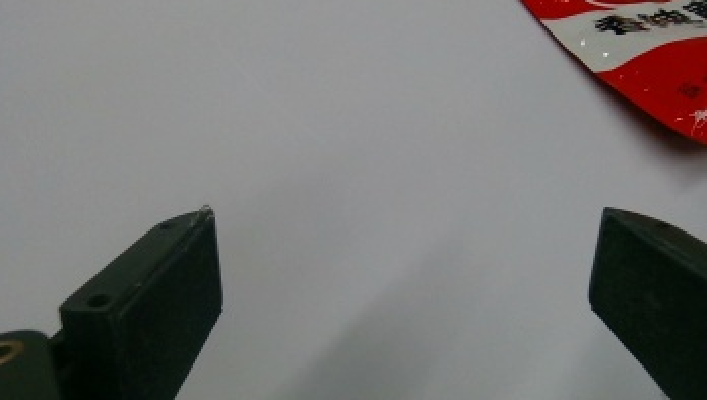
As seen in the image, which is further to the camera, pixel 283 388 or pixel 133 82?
pixel 133 82

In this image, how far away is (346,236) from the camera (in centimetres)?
17.4

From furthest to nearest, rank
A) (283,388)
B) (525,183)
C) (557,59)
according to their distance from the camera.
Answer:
1. (557,59)
2. (525,183)
3. (283,388)

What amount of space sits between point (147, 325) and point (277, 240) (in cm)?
10.7

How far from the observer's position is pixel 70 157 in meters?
0.21

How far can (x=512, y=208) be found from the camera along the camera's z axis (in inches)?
7.01

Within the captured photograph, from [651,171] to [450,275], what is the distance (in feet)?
0.34

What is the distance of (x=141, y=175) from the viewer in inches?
7.85

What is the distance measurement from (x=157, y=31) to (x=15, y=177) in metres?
0.12

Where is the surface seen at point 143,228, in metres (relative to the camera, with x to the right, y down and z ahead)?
(-0.086, 0.012, 0.181)

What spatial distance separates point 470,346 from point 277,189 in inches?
3.92

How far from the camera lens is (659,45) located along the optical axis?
0.22 meters

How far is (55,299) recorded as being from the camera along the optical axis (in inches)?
6.41

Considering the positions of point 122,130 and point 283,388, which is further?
point 122,130

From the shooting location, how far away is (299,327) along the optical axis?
0.497 ft

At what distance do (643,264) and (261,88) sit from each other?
197 millimetres

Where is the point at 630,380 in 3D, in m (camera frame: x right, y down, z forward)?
(0.087, 0.056, 0.135)

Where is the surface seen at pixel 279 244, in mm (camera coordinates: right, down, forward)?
(-29, 18, 173)

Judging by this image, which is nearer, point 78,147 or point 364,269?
point 364,269

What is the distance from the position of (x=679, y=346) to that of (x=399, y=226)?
0.11m

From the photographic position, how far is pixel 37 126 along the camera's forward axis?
22.4cm

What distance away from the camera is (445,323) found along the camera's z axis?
0.491ft

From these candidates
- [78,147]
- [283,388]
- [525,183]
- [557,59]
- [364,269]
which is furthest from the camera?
[557,59]
